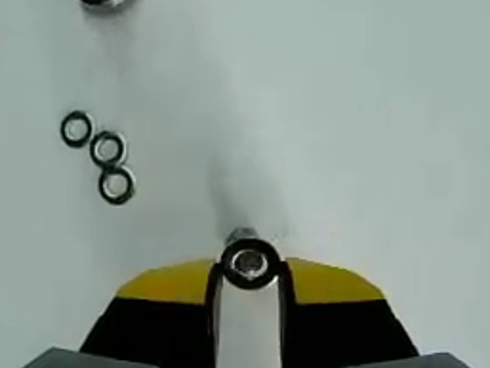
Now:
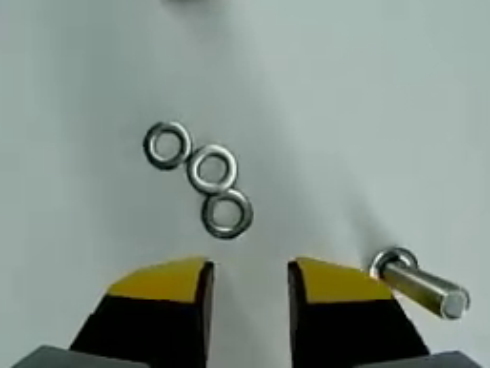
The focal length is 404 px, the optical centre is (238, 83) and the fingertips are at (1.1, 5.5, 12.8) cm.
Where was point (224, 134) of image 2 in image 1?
[121, 122]
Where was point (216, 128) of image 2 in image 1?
[116, 117]
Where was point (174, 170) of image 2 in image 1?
[81, 148]
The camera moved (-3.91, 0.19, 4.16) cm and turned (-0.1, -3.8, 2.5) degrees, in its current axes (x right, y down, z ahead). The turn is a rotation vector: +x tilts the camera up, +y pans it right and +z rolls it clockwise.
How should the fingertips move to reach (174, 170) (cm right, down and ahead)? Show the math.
In image 1: (81, 148)
Lens distortion: too large to triangulate
Depth ~ 15.2 cm
Right of the camera ~ -2.5 cm
Down from the camera ~ 3.4 cm
Offset = (right, down, depth) - fingertips = (-2.5, 3.4, 15.2) - (1.1, 5.5, 12.8) = (-3.6, -2.1, 2.4) cm
Between the fingers? no
